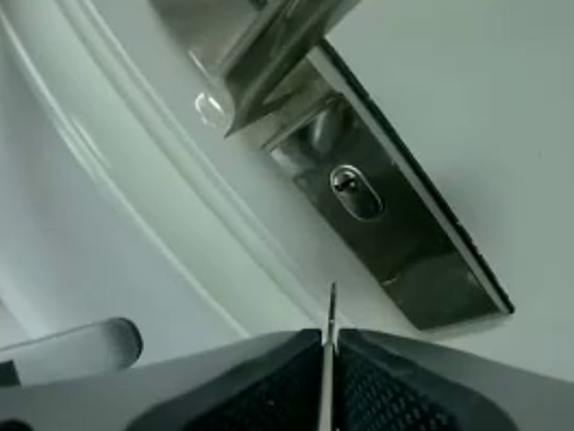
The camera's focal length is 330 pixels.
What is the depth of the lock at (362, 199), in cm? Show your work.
Real size: about 3.8 cm
Endpoints: (332, 169), (380, 217)
Apparent size = sqrt((380 - 332)^2 + (217 - 169)^2) = 68 px
Depth = focal length * real size / apparent size = 330 * 3.8 / 68 = 18.4 cm
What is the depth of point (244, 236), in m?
0.251
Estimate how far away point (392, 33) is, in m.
0.145
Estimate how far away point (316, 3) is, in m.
0.092
